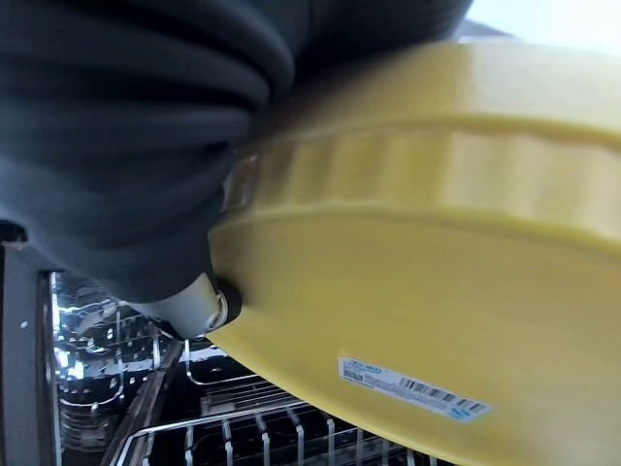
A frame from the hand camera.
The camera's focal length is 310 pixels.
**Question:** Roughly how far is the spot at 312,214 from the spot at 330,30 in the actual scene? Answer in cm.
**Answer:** 4.0

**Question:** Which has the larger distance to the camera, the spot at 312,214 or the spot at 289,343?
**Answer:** spot at 289,343

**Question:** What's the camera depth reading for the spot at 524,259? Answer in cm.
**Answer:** 7.4

